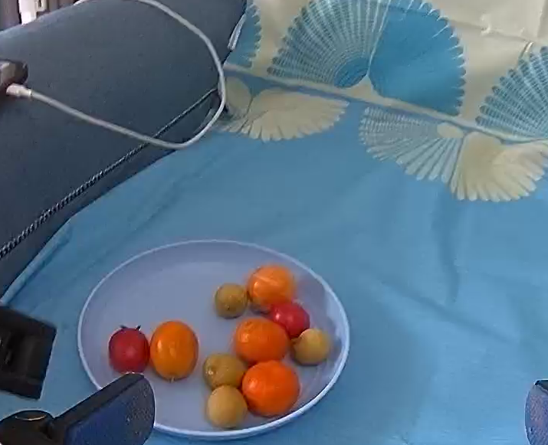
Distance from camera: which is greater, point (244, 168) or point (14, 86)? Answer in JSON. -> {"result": "point (244, 168)"}
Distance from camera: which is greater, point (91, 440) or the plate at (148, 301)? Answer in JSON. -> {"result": "plate at (148, 301)"}
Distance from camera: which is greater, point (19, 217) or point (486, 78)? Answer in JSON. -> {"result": "point (486, 78)"}
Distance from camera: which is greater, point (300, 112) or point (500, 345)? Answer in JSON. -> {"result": "point (300, 112)"}
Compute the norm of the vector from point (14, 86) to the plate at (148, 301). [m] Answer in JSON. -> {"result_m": 0.205}
